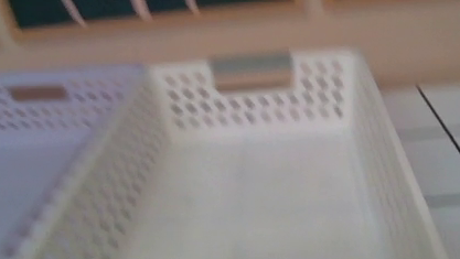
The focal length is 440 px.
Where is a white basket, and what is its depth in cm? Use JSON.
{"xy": [239, 239], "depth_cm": 32.6}
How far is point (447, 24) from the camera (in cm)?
49.2
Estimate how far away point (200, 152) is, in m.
0.429
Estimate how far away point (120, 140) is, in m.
0.344
